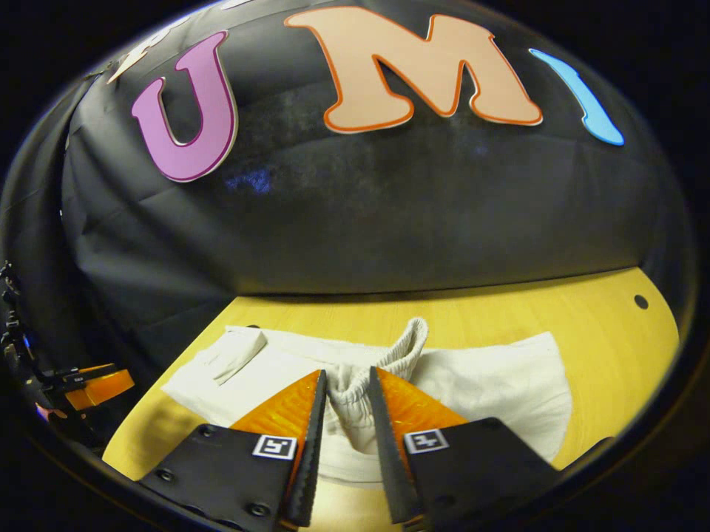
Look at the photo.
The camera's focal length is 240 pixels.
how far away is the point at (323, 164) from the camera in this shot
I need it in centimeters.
approximately 31.3 centimeters
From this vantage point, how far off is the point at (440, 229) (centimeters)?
approximately 35.9 centimeters
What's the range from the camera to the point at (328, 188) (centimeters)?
approximately 33.7 centimeters
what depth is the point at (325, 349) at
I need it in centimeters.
approximately 35.9 centimeters
